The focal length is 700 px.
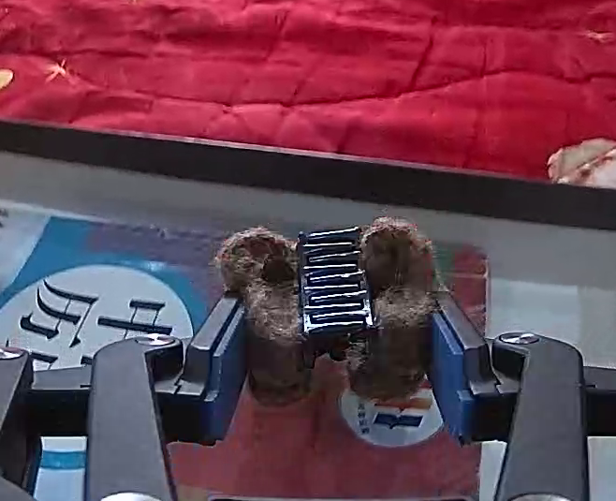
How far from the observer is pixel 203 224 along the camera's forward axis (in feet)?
0.79

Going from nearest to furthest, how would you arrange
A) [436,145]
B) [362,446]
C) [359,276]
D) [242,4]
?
[359,276] < [362,446] < [436,145] < [242,4]

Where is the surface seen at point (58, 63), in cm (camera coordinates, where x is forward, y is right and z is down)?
(37.5, -14.5, -10.4)

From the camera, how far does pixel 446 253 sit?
22.2 centimetres

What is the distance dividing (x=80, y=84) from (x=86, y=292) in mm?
165

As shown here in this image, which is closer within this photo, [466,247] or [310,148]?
[466,247]

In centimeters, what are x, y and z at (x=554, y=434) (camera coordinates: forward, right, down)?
(7.3, 2.7, 2.2)

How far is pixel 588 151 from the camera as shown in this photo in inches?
10.95

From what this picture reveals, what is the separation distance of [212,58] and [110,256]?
0.16 meters

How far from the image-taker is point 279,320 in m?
0.14

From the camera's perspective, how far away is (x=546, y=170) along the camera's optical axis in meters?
0.27

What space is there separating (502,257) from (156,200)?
0.12 metres

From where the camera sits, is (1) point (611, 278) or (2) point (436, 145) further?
(2) point (436, 145)

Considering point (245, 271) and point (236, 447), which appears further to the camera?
point (236, 447)

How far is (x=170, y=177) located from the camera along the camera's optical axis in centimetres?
23.8

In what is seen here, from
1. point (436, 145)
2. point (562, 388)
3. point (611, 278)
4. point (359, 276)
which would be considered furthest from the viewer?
point (436, 145)

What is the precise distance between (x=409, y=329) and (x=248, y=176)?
0.12 metres

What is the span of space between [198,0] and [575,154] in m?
0.25

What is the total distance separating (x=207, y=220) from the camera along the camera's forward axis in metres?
0.24

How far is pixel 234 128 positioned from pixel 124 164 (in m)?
0.07

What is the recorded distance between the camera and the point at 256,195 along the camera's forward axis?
0.763ft

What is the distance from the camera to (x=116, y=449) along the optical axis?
7.1 centimetres

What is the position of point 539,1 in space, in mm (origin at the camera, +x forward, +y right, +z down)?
(388, 141, -149)
